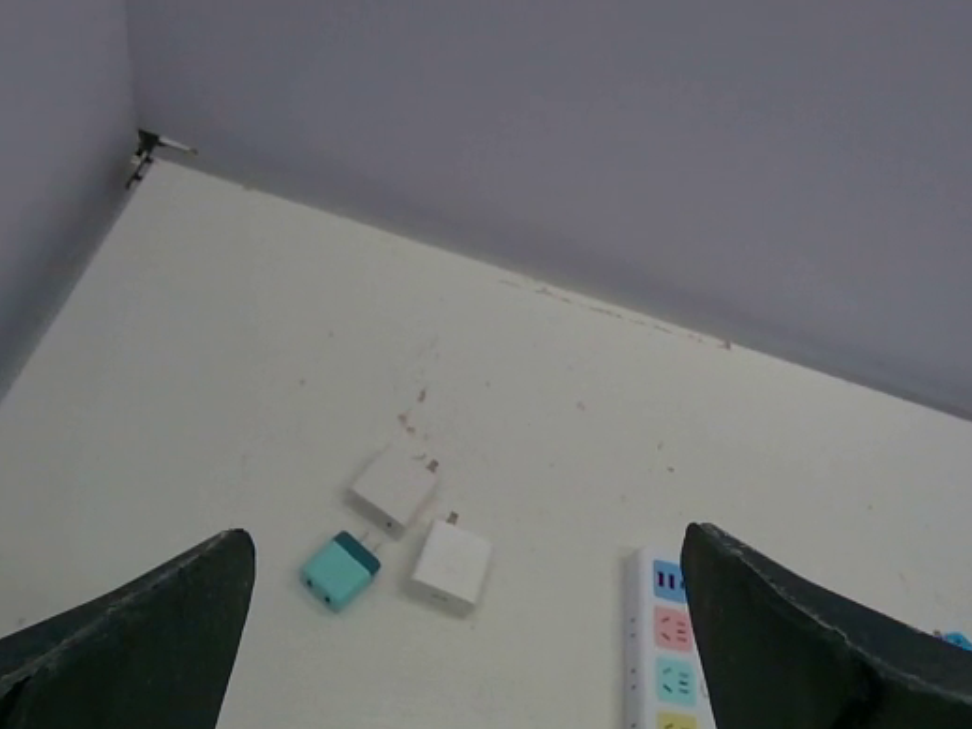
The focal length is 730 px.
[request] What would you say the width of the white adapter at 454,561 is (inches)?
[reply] 2.0 in
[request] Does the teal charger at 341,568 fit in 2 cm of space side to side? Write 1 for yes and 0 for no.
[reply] 0
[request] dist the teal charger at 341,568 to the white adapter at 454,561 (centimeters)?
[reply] 8.4 cm
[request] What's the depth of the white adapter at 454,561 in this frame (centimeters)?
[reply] 55.6 cm
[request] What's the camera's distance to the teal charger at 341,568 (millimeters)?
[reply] 528 mm
